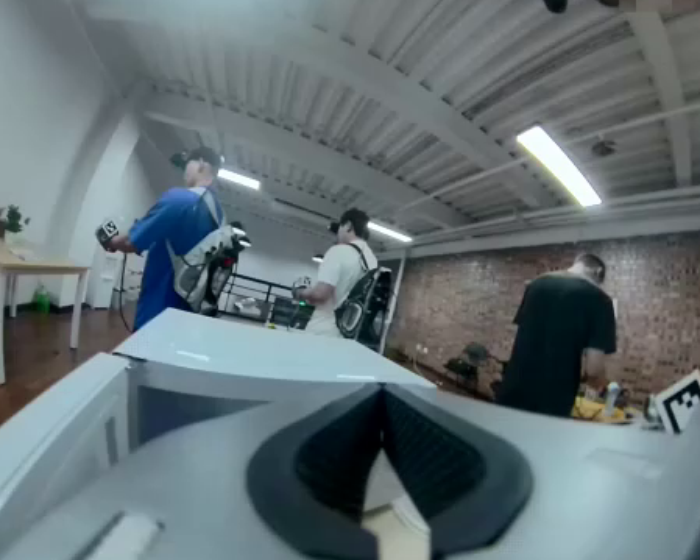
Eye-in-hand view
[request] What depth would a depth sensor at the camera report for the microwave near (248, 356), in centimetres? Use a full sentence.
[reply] The depth of the microwave near (248, 356) is 27 cm.
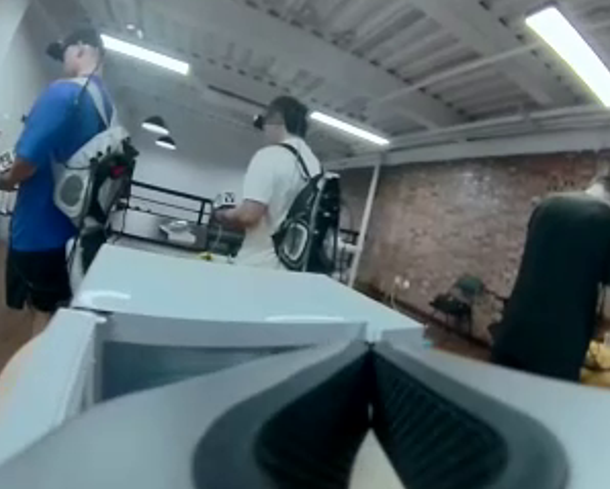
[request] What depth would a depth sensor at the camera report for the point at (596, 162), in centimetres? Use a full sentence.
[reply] The depth of the point at (596, 162) is 206 cm.
